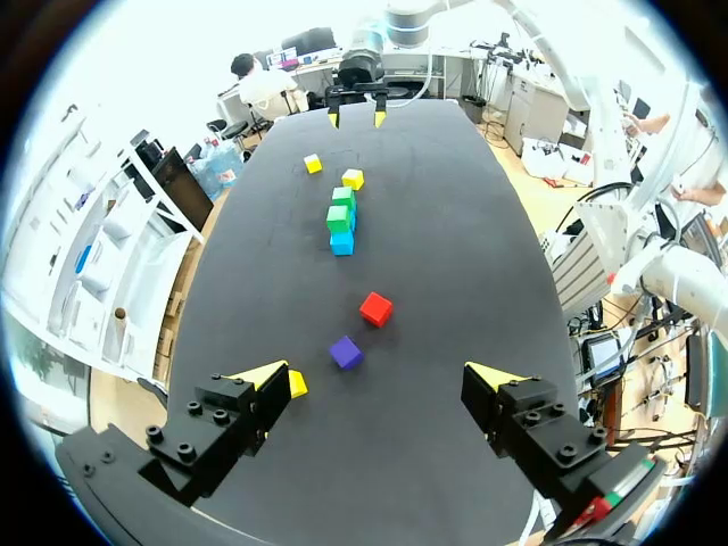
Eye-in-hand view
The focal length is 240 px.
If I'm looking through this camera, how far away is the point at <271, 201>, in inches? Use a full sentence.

In camera coordinates, the point at <271, 201> has a depth of 18.6 in.

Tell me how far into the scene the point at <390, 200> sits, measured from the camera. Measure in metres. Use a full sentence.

From the lens, the point at <390, 200> is about 0.433 m away.

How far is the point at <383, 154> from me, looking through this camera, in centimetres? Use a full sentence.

From where the picture was taken, the point at <383, 154> is about 51.5 cm away.

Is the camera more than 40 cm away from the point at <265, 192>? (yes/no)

Yes.

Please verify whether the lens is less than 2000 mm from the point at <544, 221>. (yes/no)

Yes.

